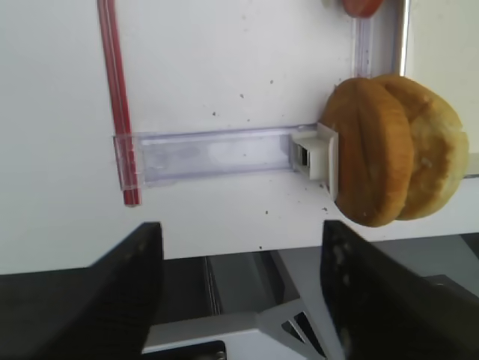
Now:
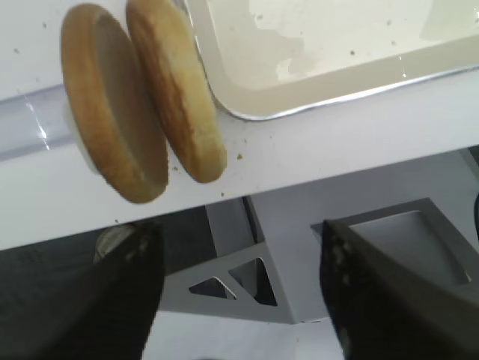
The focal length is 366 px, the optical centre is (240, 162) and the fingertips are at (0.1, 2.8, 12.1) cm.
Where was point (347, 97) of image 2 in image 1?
out of view
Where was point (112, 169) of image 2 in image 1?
[400, 193]
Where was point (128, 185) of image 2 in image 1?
[395, 208]
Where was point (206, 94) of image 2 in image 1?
[467, 152]
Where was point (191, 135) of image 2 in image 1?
[443, 179]
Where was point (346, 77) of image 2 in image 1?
out of view
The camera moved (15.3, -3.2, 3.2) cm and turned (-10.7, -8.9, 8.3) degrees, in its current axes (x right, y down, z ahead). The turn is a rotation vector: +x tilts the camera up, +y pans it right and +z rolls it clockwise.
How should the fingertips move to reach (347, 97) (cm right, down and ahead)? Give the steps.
In image 1: out of view, so can't triangulate
Depth: about 19.6 cm
Right of the camera = (x - centre x) * depth / focal length = (347 - 240) * 19.6 / 366 = 5.7 cm
Down from the camera = (y - centre y) * depth / focal length = (97 - 162) * 19.6 / 366 = -3.5 cm
From the fingertips = (right, down, depth) - fingertips = (5.7, -3.5, 19.6) - (0.1, 2.8, 12.1) = (5.6, -6.3, 7.5) cm
Between the fingers? no
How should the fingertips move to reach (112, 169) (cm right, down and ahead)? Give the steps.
In image 1: (400, 193)
Lens distortion: small
With the camera's turn undone = (400, 193) rotated by (10.7, 8.9, -8.3) degrees = (473, 94)
Shift in x = 473 - 112 = 361 px
Pixels from centre = 473 - 240 = 233 px
Depth = (focal length * move right - pixels from centre * move ahead) / shift = (366 * 15.3 - 233 * 3.2) / 361 = (5599.8 - 745.6) / 361 = 4854.2 / 361 = 13.4 cm
Right of the camera = (x - centre x) * depth / focal length = (112 - 240) * 13.4 / 366 = -4.7 cm
Down from the camera = (y - centre y) * depth / focal length = (169 - 162) * 13.4 / 366 = 0.3 cm
From the fingertips = (right, down, depth) - fingertips = (-4.7, 0.3, 13.4) - (0.1, 2.8, 12.1) = (-4.8, -2.5, 1.3) cm
Between the fingers? no
